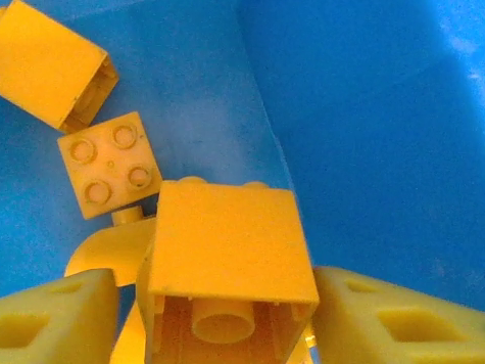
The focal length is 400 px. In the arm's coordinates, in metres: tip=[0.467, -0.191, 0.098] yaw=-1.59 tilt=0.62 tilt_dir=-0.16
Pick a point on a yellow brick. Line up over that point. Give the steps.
Yellow brick: pixel (50, 72)
Going straight down, the gripper lands at: (211, 290)
Gap right in the image ≈ -0.051 m
Gap up in the image ≈ 0.065 m
Image right, in the arm's axes = (cos(yaw), sin(yaw)) = (cos(-1.59), sin(-1.59)) = (-0.019, -1.000)
Image up, in the arm's axes = (-sin(yaw), cos(yaw)) = (1.000, -0.019)
Move = gap right * image right + gap up * image up = -0.051 * (-0.019, -1.000) + 0.065 * (1.000, -0.019) = (0.066, 0.050) m
Goal = tip + move = (0.467, -0.191) + (0.066, 0.050) = (0.533, -0.141) m
Distance to move = sqrt(0.066^2 + 0.050^2) = 0.083 m
Lined up already (within 0.02 m)? 0.083 >= 0.02, so no
